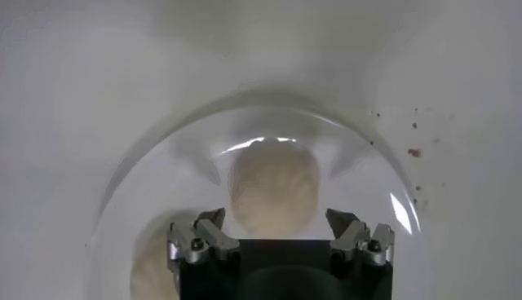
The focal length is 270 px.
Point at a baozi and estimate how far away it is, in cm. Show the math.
Pixel: (273, 187)
Endpoints: (228, 188), (319, 188)
Size in the image = 319 - 228 = 91 px
True size ≈ 8.9 cm
Depth = focal length * true size / size in the image = 270 * 8.9 / 91 = 26.4 cm
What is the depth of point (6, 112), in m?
0.241
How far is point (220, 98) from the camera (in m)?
0.263
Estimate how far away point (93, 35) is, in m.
0.250
